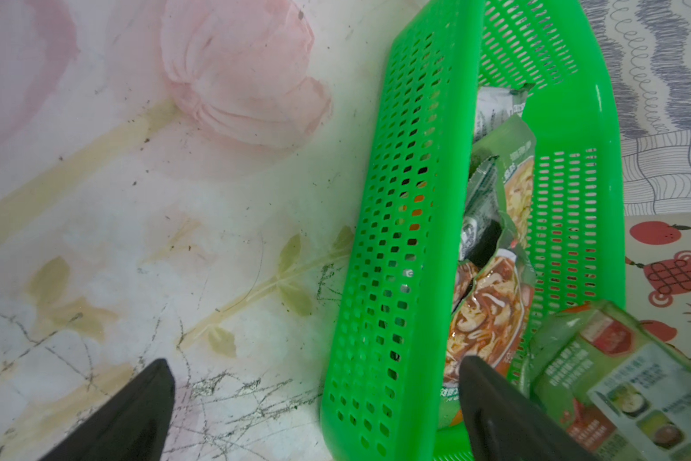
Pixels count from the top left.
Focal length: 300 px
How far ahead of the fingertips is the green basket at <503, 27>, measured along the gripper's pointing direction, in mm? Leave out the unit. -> 219
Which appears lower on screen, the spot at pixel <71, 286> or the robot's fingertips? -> the robot's fingertips
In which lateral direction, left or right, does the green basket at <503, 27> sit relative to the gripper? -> right
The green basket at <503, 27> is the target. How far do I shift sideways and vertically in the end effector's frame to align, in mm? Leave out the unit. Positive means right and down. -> (155, -100)
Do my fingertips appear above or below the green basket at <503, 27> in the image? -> below
